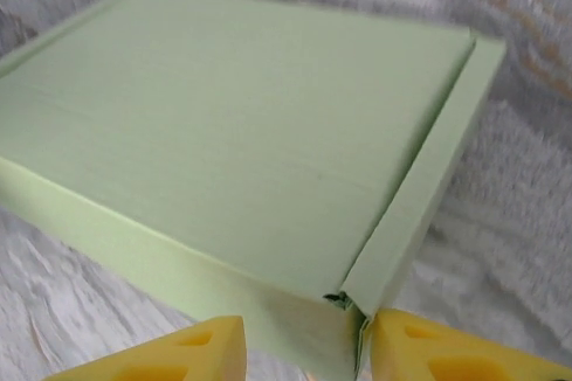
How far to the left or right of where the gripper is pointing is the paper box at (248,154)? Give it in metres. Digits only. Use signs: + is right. -0.014
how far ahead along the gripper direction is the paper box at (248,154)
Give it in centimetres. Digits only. 3.9
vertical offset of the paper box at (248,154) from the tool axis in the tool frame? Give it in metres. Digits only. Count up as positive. 0.023
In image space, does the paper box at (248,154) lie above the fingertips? yes
